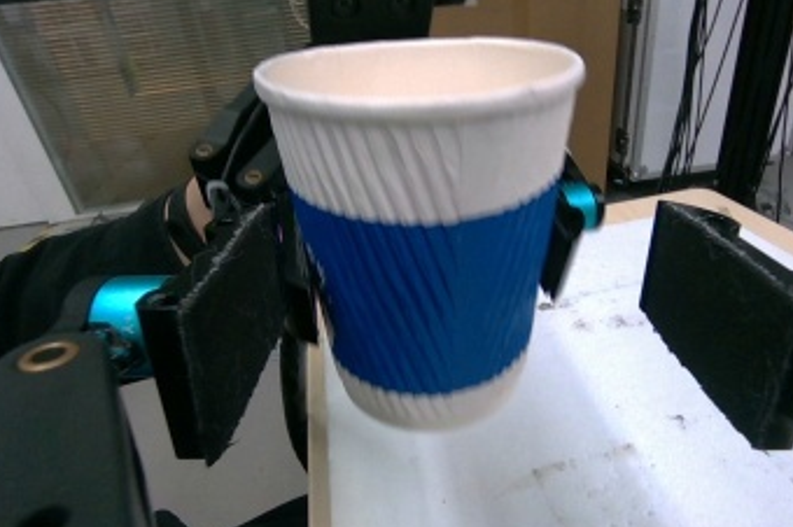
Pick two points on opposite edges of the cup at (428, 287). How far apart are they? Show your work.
Real span ≈ 10.2 cm
Edge pixels: (418, 40), (434, 424)
Span in pixels = sqrt((434 - 418)^2 + (424 - 40)^2) = 384 px
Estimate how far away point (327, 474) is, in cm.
36.3
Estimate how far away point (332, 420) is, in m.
0.407
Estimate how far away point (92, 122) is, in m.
2.223
